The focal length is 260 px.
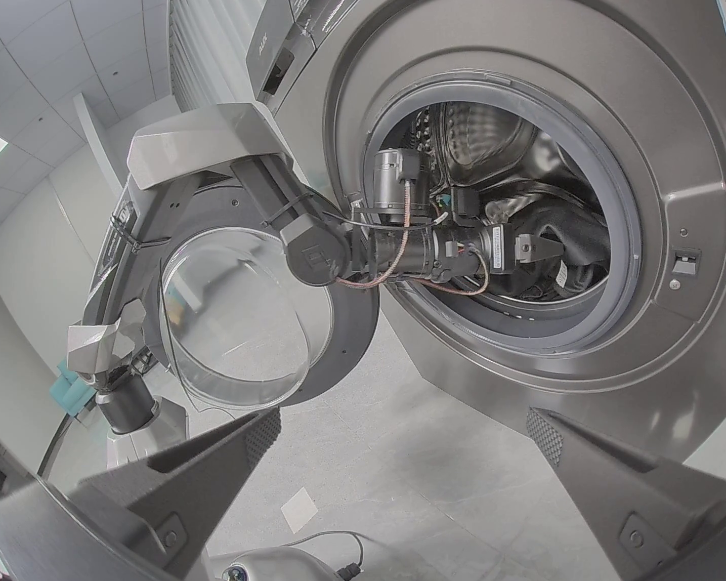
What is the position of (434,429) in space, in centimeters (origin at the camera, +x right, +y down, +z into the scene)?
(16.5, 33.7, 57.4)

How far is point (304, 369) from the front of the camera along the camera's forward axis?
47.3 centimetres

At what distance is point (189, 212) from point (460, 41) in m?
0.39

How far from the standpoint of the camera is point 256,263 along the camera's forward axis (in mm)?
393

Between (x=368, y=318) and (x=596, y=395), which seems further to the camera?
(x=368, y=318)

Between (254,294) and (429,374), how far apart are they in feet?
1.47

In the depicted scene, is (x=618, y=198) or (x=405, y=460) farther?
(x=405, y=460)

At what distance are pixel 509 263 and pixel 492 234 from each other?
3.5 cm

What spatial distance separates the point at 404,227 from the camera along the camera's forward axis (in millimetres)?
236

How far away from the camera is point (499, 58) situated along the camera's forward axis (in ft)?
0.39

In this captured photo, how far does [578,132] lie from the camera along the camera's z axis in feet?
0.37

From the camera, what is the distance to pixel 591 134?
0.349 ft

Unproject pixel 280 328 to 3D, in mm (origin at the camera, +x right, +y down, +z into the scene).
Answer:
(-144, 66, 453)

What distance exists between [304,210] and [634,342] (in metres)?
0.33

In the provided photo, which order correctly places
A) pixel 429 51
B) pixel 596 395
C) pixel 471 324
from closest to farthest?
1. pixel 429 51
2. pixel 596 395
3. pixel 471 324

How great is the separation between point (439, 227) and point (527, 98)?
0.472 feet

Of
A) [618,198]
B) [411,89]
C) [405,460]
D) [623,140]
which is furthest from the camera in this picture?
[405,460]

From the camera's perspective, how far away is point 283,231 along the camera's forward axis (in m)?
0.23

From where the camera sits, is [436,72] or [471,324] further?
[471,324]

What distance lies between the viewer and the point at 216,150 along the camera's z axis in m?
0.19

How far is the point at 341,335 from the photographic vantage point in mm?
463

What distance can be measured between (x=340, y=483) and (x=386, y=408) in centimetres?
23.4

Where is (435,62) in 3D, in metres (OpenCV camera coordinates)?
(0.051, -0.175, 0.154)
